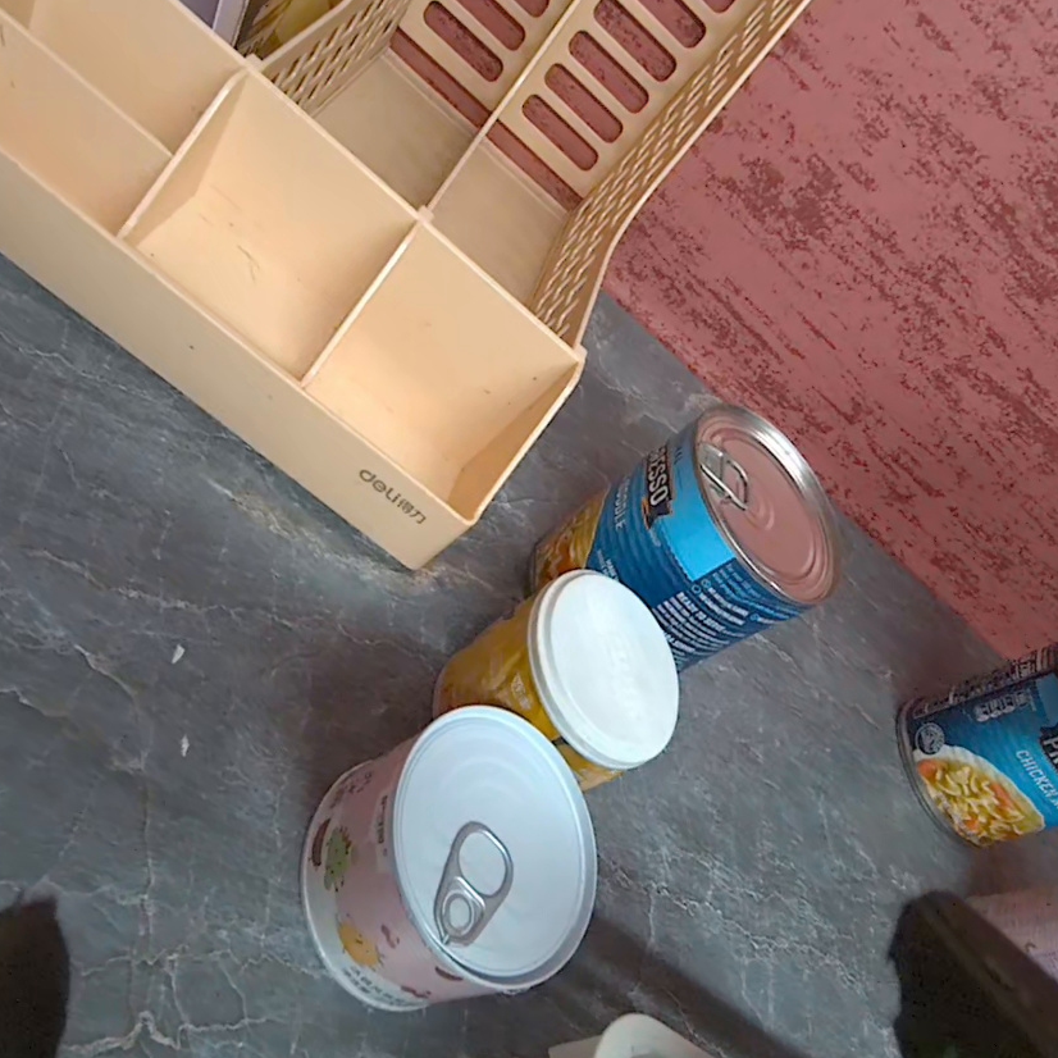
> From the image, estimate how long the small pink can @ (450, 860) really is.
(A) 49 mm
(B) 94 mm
B
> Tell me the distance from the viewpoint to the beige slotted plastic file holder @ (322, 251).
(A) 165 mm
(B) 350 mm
B
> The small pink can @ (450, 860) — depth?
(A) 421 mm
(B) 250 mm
B
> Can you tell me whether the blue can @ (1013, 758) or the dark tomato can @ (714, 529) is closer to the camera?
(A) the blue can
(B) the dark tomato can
B
